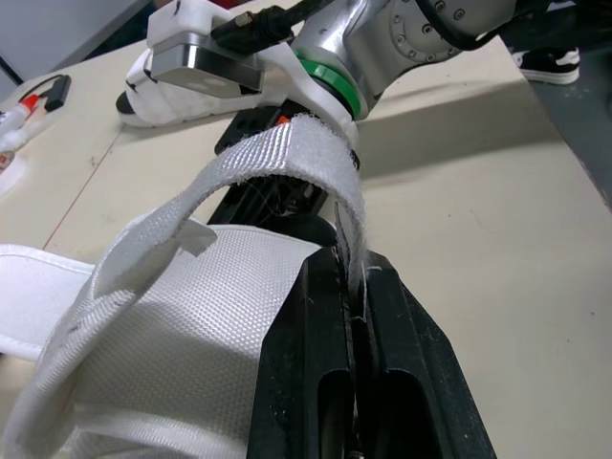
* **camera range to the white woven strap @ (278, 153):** 67 mm
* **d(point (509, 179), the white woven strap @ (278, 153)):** 187 mm
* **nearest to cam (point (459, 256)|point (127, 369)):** point (127, 369)
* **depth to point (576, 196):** 190 mm
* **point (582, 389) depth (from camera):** 137 mm
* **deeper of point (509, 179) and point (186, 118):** point (186, 118)
